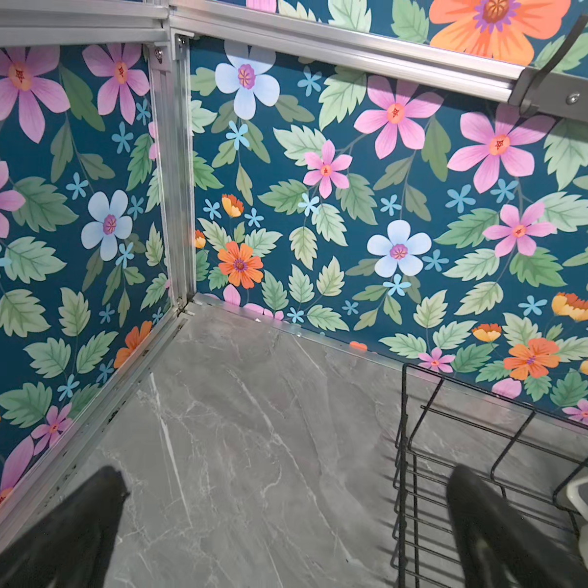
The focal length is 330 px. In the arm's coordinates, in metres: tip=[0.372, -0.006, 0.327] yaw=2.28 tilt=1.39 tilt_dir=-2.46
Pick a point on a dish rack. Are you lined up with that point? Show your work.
Dish rack: at (424, 560)
Going straight down, the gripper lands: below the image
Error right in the image ~ 0.201 m
Error up in the image ~ 0.078 m
Image right, in the arm's axes = (cos(yaw), sin(yaw)) = (cos(2.28), sin(2.28)) = (-0.651, 0.759)
Image up, in the arm's axes = (-sin(yaw), cos(yaw)) = (-0.759, -0.651)
Move = error right * image right + error up * image up = 0.201 * (-0.651, 0.759) + 0.078 * (-0.759, -0.651) = (-0.190, 0.102) m
Goal = tip + move = (0.372, -0.006) + (-0.190, 0.102) = (0.182, 0.096) m
Length of the move = sqrt((-0.190)**2 + 0.102**2) = 0.216 m
Lined up (within 0.02 m)? 0.216 >= 0.02, so no
